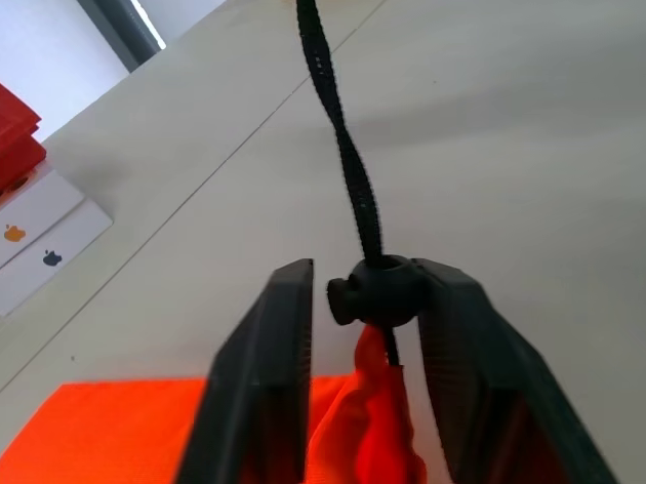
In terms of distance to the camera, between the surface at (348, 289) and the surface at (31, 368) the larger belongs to the surface at (31, 368).
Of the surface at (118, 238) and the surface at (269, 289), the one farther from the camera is the surface at (118, 238).
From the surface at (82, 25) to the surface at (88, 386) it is 93 cm.
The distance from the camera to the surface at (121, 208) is 32 cm.
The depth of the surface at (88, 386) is 18 cm.
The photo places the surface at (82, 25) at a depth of 84 cm.
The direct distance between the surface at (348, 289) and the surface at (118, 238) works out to 25 cm.
